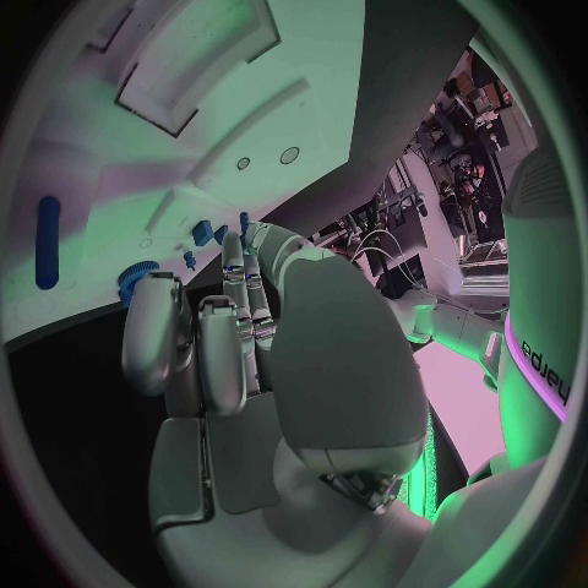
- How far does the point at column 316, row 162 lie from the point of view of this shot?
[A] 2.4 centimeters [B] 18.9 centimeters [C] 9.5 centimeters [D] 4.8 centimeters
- B
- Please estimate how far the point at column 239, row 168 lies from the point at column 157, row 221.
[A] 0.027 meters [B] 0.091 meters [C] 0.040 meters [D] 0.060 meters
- B
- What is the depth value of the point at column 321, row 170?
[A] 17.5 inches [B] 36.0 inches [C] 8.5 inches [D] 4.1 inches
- C
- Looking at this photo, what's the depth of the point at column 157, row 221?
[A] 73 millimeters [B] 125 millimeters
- B
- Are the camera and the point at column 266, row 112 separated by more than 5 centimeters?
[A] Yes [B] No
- A
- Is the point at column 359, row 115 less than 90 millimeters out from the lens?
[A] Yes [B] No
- B
